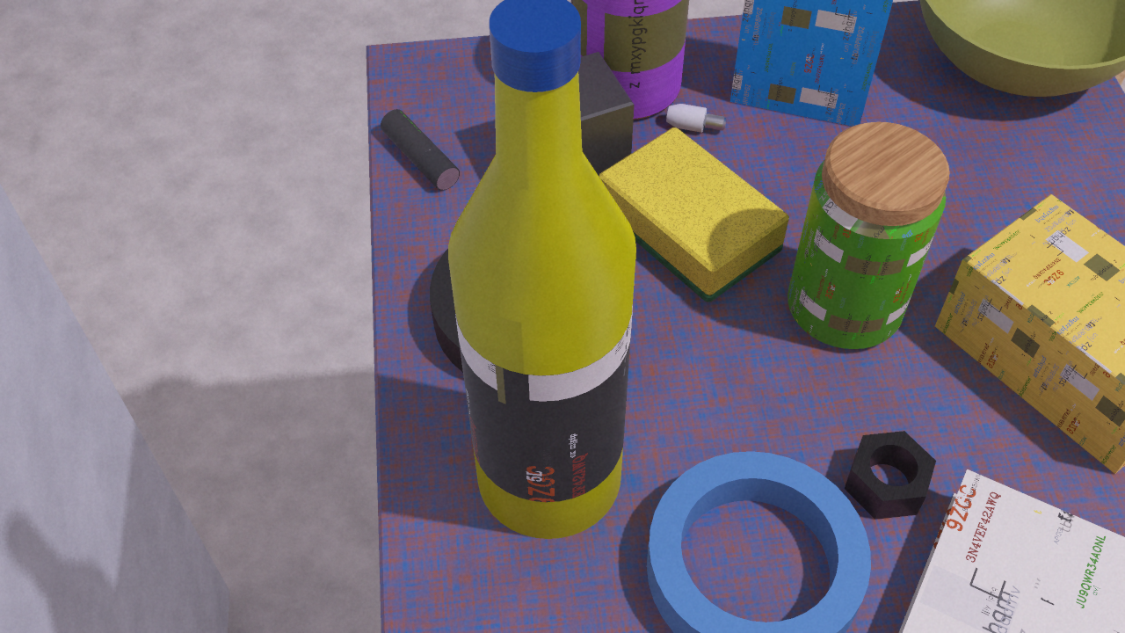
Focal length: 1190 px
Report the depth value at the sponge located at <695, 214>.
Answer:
Somewhere near 69.6 cm.
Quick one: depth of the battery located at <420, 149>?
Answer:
74.8 cm or so.
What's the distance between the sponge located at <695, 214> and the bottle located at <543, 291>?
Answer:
I get 26.4 cm.
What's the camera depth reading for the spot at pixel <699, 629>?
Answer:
55.4 cm.
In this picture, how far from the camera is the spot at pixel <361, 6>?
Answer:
Roughly 221.2 cm.
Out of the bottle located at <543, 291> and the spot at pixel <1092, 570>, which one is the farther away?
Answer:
The spot at pixel <1092, 570>, by depth.
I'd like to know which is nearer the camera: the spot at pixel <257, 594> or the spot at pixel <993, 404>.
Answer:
It's the spot at pixel <993, 404>.
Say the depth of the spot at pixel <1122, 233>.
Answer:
Close to 72.6 cm.
